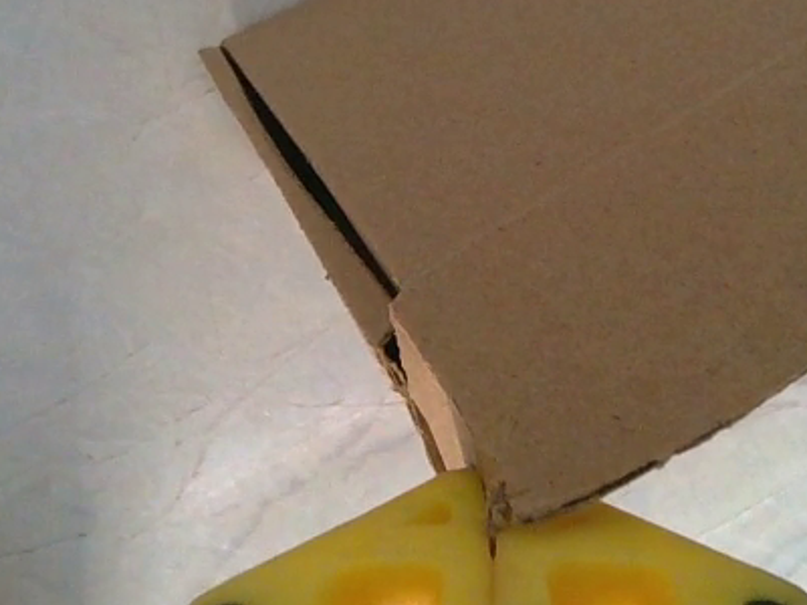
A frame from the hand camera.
Operator: Need the left-right offset of the box near (721, 115) wrt the fingertips. In cm, please. Positive means right.
Robot: +3.4
Operator: how far is the box near (721, 115) in front of gripper along the direction its pointing
In cm, please.
Robot: 4.4
Operator: Tell me whether the box near (721, 115) is above or below the gripper axis in the wrist view, and how far. In cm, please. Positive means up.
Robot: +3.4
